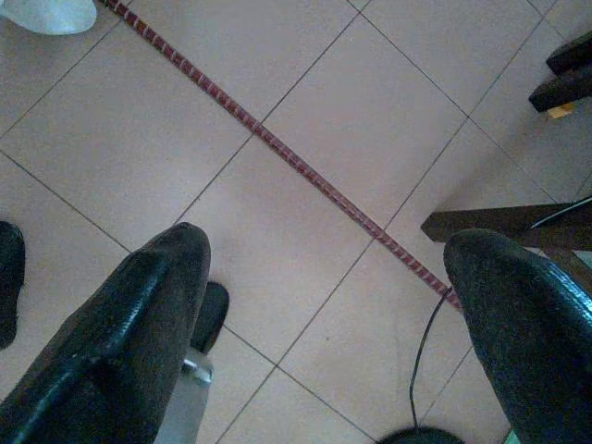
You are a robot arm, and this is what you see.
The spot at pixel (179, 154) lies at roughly 63.5 centimetres from the camera.
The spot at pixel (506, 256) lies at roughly 7.4 centimetres from the camera.
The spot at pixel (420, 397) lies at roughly 74.0 centimetres from the camera.
